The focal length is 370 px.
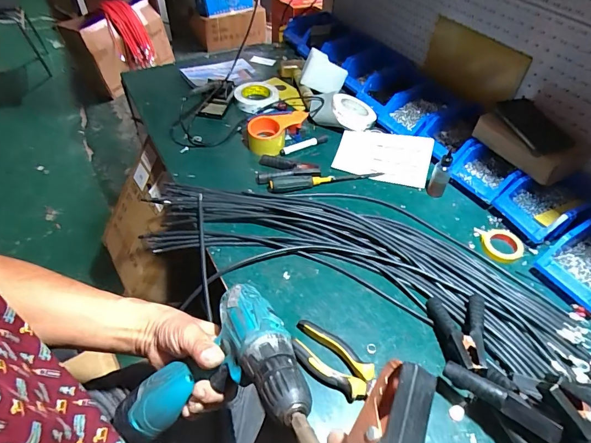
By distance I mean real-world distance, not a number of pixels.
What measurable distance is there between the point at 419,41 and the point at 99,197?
58.07 inches

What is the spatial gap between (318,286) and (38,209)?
1.68 m

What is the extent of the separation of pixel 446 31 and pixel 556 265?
0.63 metres

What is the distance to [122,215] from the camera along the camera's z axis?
41.02 inches

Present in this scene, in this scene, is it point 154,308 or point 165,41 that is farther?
point 165,41

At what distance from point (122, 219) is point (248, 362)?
33.42 inches

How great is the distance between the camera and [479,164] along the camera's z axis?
81.7 cm

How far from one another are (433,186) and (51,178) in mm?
1778

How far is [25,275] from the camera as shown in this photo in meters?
0.41

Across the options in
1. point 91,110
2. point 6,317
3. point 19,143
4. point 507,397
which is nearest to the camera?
point 6,317

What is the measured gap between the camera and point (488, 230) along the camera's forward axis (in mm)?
730

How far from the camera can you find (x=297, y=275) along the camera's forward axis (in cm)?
65.1

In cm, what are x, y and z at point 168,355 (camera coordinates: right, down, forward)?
(-14.0, 14.9, 41.2)

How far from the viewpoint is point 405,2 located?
0.95 m

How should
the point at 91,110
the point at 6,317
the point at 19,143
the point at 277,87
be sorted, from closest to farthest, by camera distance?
1. the point at 6,317
2. the point at 277,87
3. the point at 19,143
4. the point at 91,110

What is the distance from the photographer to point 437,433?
0.48 metres

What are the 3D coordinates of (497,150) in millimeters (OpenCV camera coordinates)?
(418, -147, 767)

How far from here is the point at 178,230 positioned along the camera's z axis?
28.24 inches

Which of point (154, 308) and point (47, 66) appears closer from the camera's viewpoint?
point (154, 308)

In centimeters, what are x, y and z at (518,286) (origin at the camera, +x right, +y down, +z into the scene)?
(38.6, 11.3, 63.7)

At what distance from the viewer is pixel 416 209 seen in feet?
2.54

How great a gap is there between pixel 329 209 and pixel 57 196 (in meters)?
1.57

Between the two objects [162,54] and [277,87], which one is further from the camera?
[162,54]
